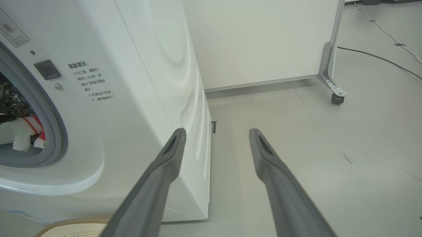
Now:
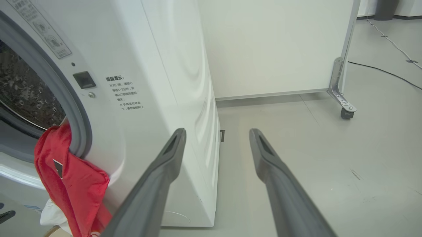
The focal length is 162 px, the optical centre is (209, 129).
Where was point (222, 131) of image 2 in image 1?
[213, 122]
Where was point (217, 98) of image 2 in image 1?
[206, 89]
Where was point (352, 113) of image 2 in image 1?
[342, 98]
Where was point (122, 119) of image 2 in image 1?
[94, 112]
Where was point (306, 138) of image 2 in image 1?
[298, 125]
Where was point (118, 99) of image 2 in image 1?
[85, 89]
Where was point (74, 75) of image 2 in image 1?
[35, 64]
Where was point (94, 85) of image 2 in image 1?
[59, 76]
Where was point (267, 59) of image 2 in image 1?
[256, 46]
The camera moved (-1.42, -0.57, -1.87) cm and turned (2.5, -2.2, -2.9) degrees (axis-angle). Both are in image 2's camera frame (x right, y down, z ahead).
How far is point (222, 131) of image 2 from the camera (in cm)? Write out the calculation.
Match in image 1: (213, 122)
Lens distortion: small
Without the rotation = (213, 122) rotated by (-2.5, 2.2, 2.9) degrees = (219, 129)
Disparity in x = 219 - 222 = -3 px, too small to triangulate
Depth ~ 85.8 cm
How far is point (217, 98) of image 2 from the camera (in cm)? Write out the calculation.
Match in image 1: (206, 89)
Lens distortion: small
Without the rotation = (206, 89) rotated by (-2.5, 2.2, 2.9) degrees = (214, 96)
Disparity in x = 214 - 217 = -3 px, too small to triangulate
Depth ~ 95.5 cm
